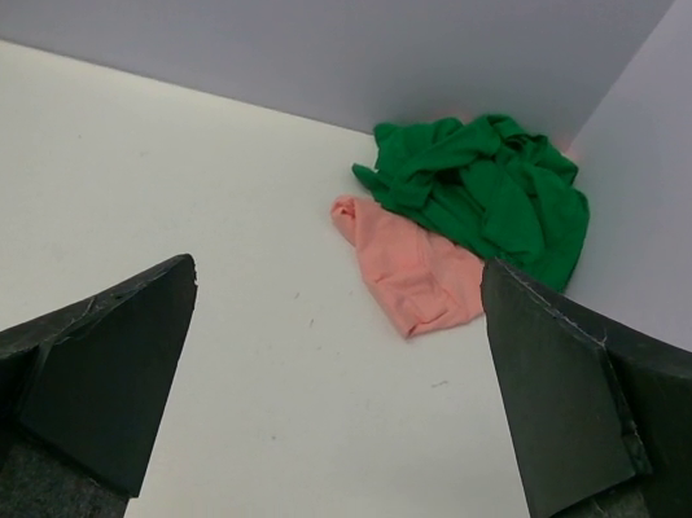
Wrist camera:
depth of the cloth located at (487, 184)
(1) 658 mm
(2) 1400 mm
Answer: 1
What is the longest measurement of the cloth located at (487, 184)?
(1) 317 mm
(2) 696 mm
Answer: 1
